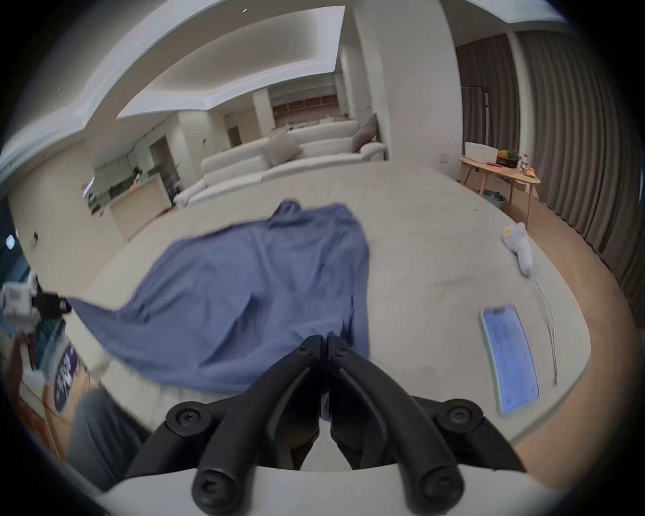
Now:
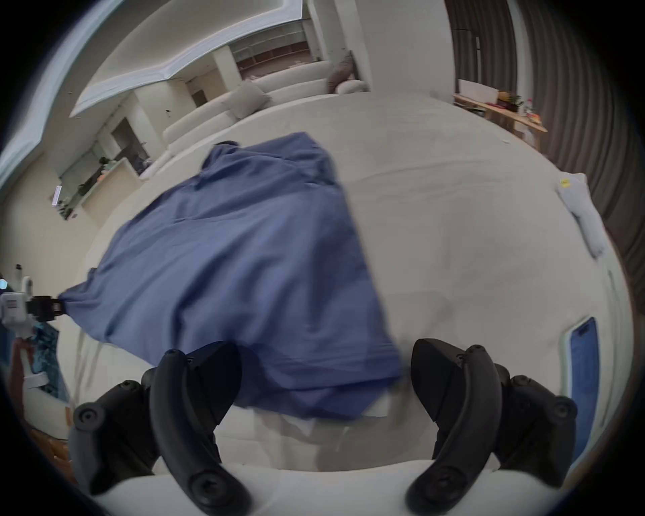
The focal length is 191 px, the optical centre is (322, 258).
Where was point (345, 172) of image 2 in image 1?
[371, 232]
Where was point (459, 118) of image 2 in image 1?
[448, 191]
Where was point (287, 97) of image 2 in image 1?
[316, 151]
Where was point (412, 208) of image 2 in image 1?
[402, 251]
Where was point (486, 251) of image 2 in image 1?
[435, 270]
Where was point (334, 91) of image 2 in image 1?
[358, 151]
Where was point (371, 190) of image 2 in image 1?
[383, 243]
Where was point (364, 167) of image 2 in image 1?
[381, 230]
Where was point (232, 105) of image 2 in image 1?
[268, 151]
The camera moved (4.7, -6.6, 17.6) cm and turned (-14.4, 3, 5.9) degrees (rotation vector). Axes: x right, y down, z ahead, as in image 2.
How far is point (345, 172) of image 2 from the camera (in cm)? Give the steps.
Same point in image 1: (371, 232)
Lens distortion: small
Corrected for the turn = (371, 232) rotated by (14.4, -3, -5.9) degrees = (358, 176)
Shift in x = 358 - 345 = 13 px
Pixels from centre = 358 - 322 = 36 px
Depth = (focal length * move right - pixels from centre * move ahead) / shift = (191 * 4.7 - 36 * 17.6) / 13 = (897.7 - 633.6) / 13 = 264.1 / 13 = 20.3 cm
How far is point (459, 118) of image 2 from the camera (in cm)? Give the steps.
Same point in image 1: (448, 191)
Lens distortion: too large to triangulate
Estimated depth ≈ 27.1 cm
